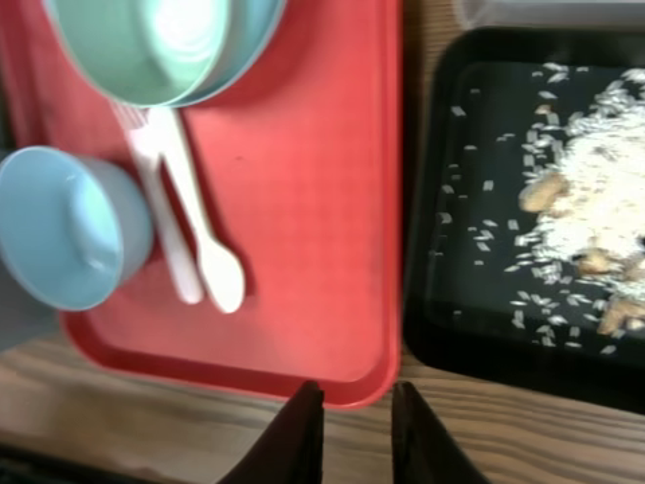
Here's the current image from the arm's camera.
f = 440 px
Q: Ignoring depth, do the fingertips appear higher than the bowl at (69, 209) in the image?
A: no
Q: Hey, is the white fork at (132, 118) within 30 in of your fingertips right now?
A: yes
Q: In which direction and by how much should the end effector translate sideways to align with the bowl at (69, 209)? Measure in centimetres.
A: left by 23.7 cm
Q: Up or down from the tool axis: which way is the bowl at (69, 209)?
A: down
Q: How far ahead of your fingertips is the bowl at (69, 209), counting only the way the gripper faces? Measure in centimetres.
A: approx. 26.1 cm
